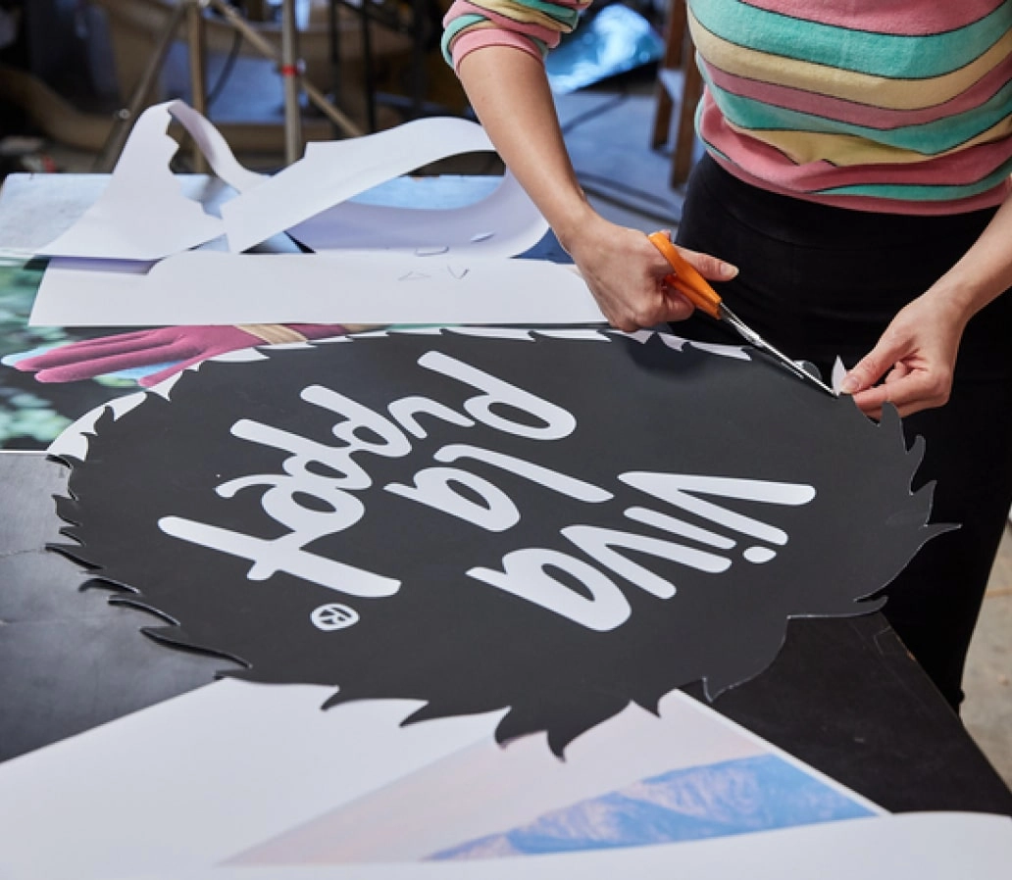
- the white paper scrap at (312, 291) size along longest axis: 0.55 m.
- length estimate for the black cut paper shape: 0.69 m.
